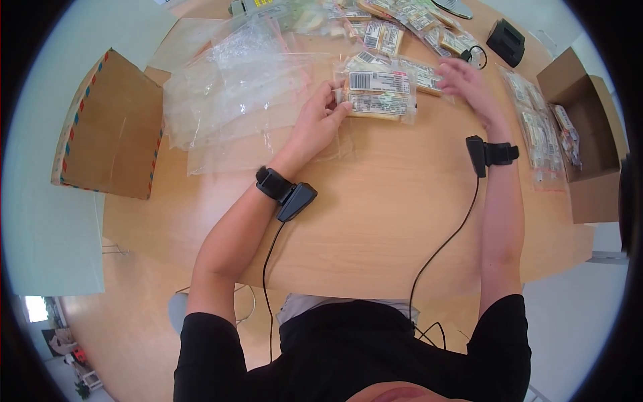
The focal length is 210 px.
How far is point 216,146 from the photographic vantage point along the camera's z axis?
1.208 feet

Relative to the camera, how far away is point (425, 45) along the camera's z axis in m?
0.34

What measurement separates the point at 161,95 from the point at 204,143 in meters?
0.21

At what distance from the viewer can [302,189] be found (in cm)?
31.4

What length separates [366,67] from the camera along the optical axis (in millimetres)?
356

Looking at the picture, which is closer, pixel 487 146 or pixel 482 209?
pixel 487 146

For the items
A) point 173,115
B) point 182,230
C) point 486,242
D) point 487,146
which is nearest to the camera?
point 487,146

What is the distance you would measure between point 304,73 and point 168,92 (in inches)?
13.37

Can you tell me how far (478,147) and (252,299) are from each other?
1.26 m

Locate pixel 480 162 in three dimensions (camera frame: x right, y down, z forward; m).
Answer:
(0.278, -0.074, 0.270)

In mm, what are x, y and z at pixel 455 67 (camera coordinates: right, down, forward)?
(254, -255, 256)

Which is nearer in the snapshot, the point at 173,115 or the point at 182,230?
the point at 173,115

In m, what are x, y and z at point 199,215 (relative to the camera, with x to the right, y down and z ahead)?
(-0.257, 0.023, 0.394)

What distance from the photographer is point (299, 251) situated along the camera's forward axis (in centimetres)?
35.5

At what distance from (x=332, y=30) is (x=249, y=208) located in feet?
1.51

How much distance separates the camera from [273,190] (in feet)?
0.99

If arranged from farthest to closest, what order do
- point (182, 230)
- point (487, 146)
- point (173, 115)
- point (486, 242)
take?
point (182, 230) → point (173, 115) → point (486, 242) → point (487, 146)

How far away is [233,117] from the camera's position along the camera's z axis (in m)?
0.37

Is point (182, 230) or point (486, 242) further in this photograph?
point (182, 230)

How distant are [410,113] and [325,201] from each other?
0.22 meters

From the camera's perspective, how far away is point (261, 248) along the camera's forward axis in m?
0.35

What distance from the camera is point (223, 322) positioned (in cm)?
23.4

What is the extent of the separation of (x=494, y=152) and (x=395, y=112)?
18.8cm
